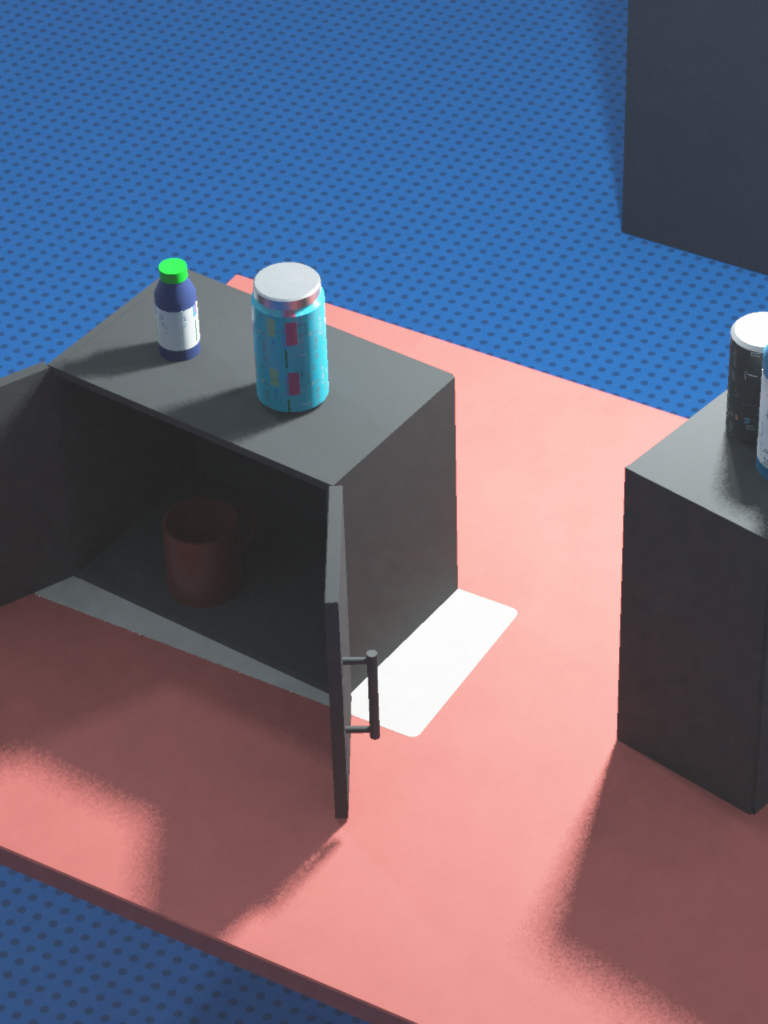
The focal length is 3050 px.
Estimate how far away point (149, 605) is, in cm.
346.4
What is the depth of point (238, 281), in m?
3.974
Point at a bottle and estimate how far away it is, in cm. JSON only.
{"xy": [176, 312], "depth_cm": 328.7}
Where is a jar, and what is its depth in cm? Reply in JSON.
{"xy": [289, 337], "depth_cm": 318.1}
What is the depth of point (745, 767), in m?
3.158
